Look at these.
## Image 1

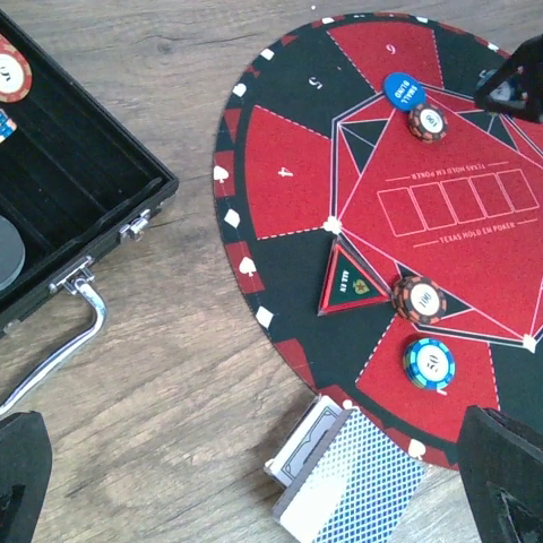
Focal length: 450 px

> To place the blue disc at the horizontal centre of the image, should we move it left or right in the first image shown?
left
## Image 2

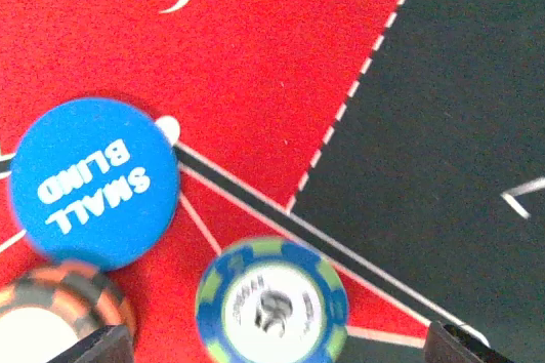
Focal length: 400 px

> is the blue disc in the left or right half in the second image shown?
left
